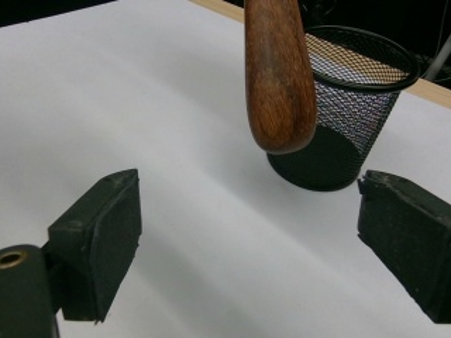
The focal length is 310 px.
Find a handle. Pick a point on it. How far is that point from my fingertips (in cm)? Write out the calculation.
Where the fingertips would meet: pixel (247, 186), depth ≈ 11.2 cm
Handle: pixel (279, 78), depth ≈ 12.0 cm
Forward = object depth - fingertip depth = 12.0 - 11.2 = 0.8 cm
Right of the fingertips ≈ 1.3 cm
Down from the fingertips ≈ -4.2 cm
Total distance = √(forward² + right² + down²) = √(0.8² + 1.3² + (-4.2)²) = 4.5 cm
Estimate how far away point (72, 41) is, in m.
0.40
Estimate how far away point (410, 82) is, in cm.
18.3
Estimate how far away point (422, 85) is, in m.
0.40
